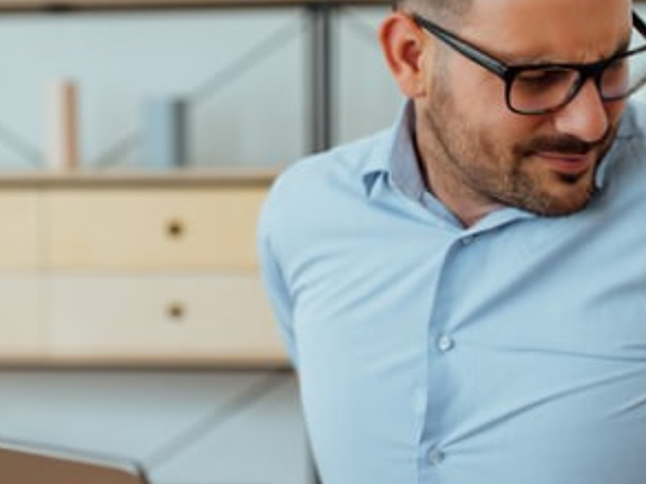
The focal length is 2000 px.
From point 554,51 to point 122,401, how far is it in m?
2.74

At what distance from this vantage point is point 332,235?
188 centimetres

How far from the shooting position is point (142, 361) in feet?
12.4

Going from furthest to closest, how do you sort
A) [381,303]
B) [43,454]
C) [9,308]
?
[9,308], [381,303], [43,454]

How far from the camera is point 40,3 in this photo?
388cm

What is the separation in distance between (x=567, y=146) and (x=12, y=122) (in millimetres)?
2739

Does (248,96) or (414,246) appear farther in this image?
(248,96)

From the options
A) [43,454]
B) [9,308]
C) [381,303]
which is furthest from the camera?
[9,308]

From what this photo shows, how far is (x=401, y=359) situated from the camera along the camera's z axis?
1785mm

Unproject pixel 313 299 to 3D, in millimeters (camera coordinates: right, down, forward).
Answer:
(-10, 54, 1880)

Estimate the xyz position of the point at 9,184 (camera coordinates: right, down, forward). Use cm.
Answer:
(-60, -11, 381)

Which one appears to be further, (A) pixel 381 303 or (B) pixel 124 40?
(B) pixel 124 40

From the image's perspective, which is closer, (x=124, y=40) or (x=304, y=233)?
(x=304, y=233)

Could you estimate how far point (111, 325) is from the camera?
379 centimetres

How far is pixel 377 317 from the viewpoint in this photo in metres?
1.80

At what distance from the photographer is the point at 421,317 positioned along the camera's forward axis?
1777mm

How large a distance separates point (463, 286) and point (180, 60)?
2.54m

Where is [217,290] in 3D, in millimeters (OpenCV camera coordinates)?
(-198, 92, 3762)

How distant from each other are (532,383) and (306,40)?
99.2 inches

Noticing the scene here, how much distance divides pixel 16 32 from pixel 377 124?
81 centimetres

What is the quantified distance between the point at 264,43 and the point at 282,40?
0.04 meters

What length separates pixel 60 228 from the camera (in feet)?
12.4

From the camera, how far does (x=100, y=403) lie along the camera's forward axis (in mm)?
4254
